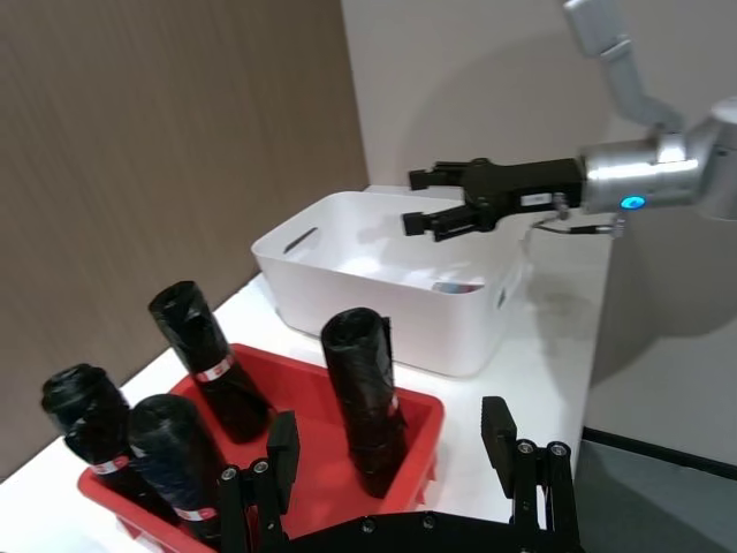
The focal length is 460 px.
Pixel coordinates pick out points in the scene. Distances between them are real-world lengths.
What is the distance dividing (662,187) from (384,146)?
2.102 ft

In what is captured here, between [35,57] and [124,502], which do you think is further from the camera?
[35,57]

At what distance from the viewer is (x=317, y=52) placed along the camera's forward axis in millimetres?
783

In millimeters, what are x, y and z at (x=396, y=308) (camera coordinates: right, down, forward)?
(26, 37, 456)

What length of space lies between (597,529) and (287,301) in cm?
90.1

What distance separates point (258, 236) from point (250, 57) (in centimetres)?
26.4

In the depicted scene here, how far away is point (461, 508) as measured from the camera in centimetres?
36.1

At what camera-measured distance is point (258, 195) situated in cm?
70.7

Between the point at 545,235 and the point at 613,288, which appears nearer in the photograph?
the point at 545,235

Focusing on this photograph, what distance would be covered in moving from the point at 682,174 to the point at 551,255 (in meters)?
0.328

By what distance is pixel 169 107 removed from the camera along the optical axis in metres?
0.553

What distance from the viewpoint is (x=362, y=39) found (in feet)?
2.748

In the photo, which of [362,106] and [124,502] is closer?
[124,502]

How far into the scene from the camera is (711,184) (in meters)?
0.341

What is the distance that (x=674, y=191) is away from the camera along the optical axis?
34.5 centimetres

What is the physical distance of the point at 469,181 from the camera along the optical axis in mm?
395

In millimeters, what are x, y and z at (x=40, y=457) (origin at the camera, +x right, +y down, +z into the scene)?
(-341, 193, 465)

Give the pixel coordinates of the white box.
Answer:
(380,289)
